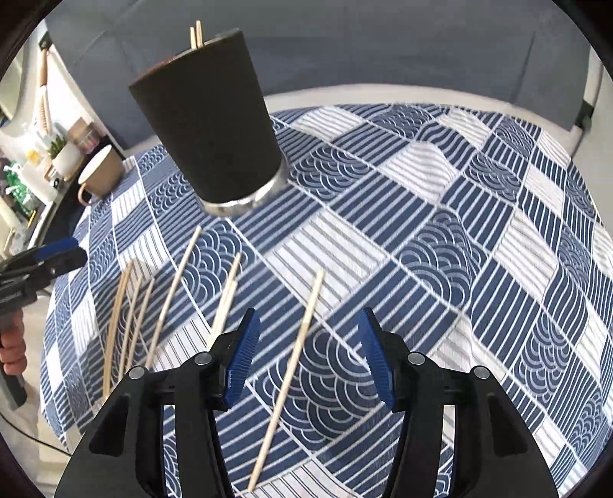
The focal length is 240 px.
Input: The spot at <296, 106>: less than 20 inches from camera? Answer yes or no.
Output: Yes.
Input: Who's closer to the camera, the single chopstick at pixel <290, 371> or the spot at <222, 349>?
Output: The spot at <222, 349>.
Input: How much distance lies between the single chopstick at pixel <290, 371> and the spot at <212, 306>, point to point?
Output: About 3.4 inches.
